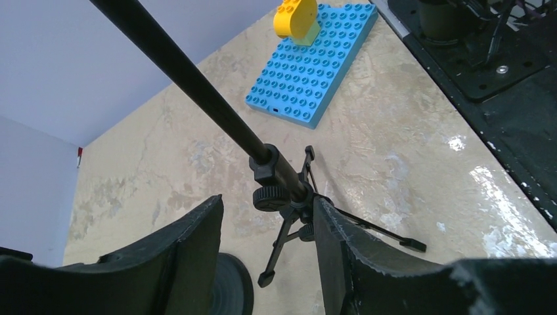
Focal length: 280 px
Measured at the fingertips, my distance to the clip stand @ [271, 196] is 7 mm.
